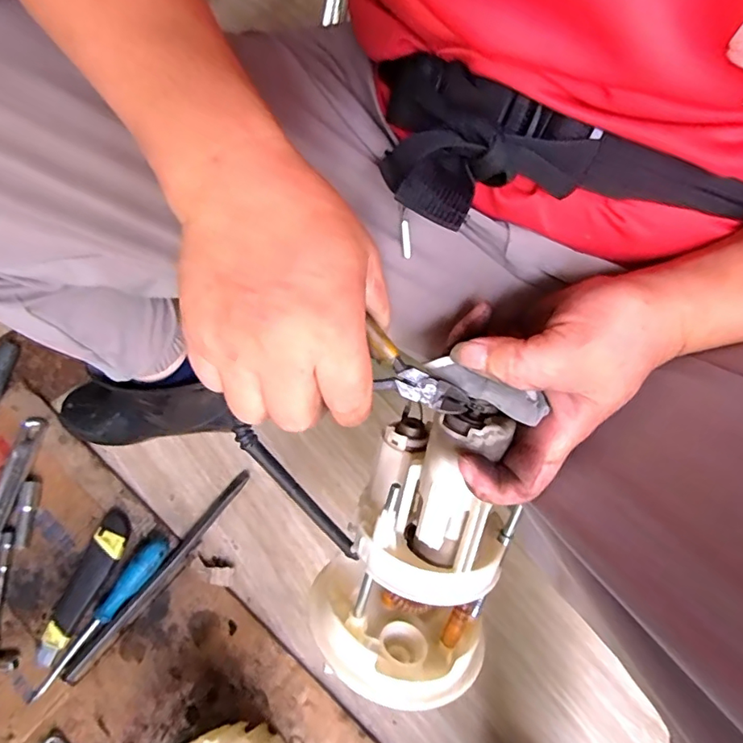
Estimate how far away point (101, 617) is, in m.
0.565
